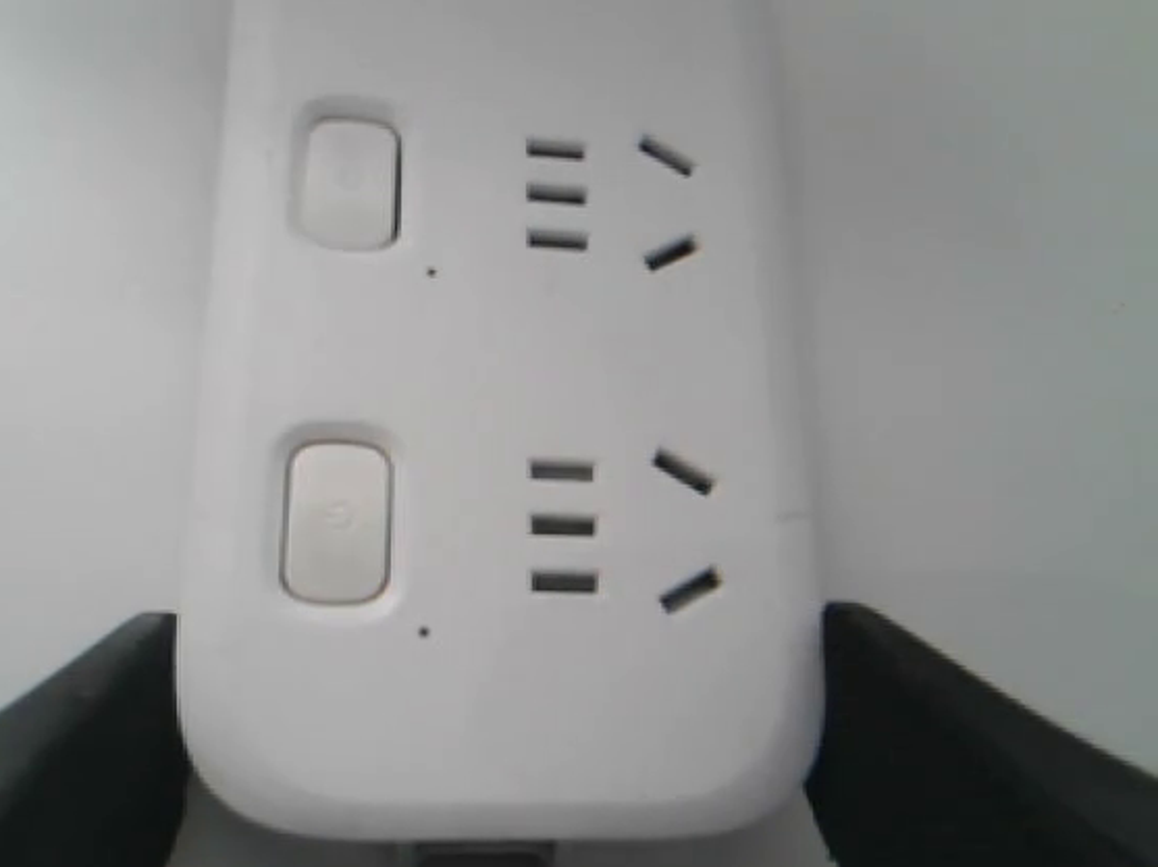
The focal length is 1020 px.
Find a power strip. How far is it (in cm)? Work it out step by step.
Location: (499, 601)
Edges: (200, 419), (795, 419)
Size in the image = 795 − 200 = 595 px
Actual size ≈ 6.8 cm
Depth = focal length × actual size / size in the image = 1020 × 6.8 / 595 = 11.7 cm
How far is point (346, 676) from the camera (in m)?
0.10
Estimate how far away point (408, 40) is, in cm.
12.7
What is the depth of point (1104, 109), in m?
0.18
